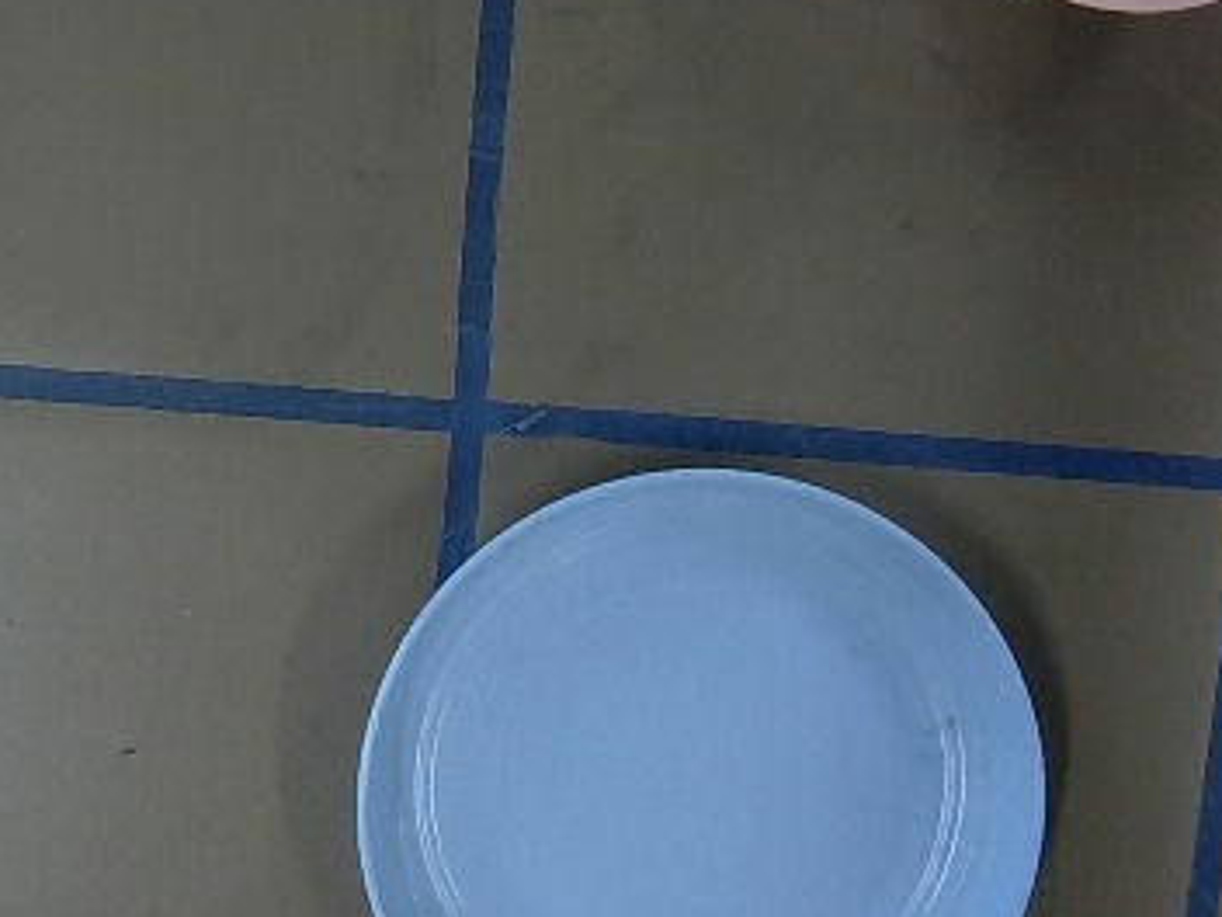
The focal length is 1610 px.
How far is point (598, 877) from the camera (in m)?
0.495
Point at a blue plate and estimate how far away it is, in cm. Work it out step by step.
Pixel: (702, 762)
Edge pixels: (359, 804), (1043, 804)
Span in the image = 1043 - 359 = 684 px
Actual span: about 20.2 cm
Depth = focal length * actual span / span in the image = 1610 * 20.2 / 684 = 47.5 cm
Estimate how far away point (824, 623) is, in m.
0.488
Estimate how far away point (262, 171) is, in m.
0.481
